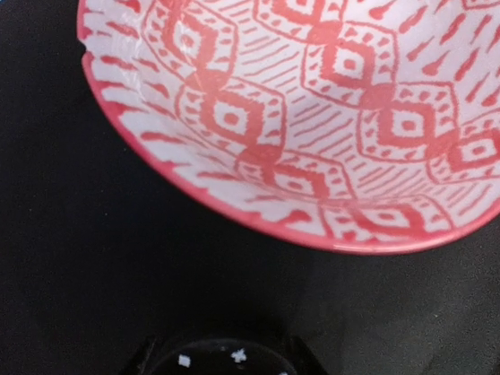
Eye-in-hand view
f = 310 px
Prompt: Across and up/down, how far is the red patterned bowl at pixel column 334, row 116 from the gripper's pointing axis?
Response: 36 mm to the right, 71 mm up

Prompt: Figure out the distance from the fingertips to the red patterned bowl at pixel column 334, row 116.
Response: ~85 mm

